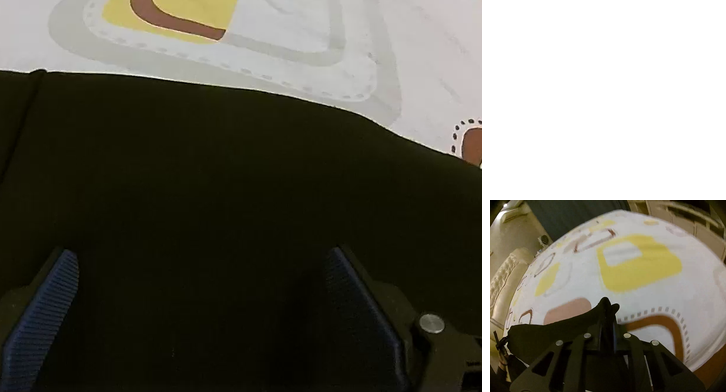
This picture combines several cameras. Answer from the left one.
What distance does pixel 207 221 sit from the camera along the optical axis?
0.133m

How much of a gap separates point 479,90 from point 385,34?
104 mm

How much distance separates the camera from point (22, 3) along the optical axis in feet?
0.604

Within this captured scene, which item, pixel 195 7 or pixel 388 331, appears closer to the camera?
pixel 388 331

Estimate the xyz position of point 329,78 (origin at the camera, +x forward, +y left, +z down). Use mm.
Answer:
(213, -57, -72)

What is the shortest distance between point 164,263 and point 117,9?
0.169 m

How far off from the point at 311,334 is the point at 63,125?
12.7 centimetres

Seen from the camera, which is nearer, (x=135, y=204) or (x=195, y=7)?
(x=135, y=204)

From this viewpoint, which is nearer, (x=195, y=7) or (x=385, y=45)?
(x=195, y=7)

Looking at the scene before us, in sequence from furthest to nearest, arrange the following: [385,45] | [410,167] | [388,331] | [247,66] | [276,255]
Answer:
[385,45], [247,66], [410,167], [276,255], [388,331]

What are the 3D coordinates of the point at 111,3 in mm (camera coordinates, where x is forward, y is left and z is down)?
(201, 83, -125)

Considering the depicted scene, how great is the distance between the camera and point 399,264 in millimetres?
146

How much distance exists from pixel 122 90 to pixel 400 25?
253 mm

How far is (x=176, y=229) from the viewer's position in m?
0.130

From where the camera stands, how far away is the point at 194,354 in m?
0.115

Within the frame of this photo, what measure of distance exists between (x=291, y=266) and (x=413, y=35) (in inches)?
9.80

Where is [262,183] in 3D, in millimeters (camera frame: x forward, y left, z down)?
(143, -9, -5)

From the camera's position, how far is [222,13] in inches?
8.61

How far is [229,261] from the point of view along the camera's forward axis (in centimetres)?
13.0

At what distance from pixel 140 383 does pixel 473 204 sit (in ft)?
0.578

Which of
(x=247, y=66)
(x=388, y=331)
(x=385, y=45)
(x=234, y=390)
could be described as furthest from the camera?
(x=385, y=45)

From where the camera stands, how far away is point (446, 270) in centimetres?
15.1

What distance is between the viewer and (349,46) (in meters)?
0.234
